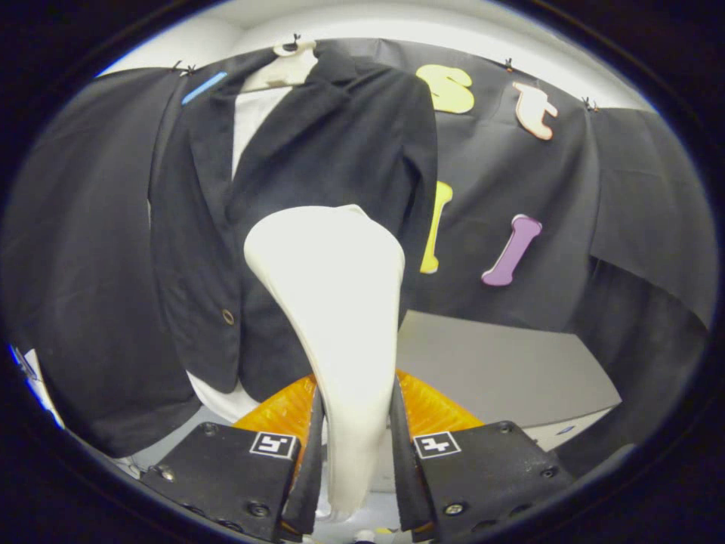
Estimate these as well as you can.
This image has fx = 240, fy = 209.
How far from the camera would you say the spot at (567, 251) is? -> 652 mm
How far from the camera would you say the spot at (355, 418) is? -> 101 mm
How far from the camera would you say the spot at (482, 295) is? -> 786 mm
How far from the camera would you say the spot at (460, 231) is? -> 688 mm
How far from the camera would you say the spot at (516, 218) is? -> 645 mm
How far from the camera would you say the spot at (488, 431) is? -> 60 mm
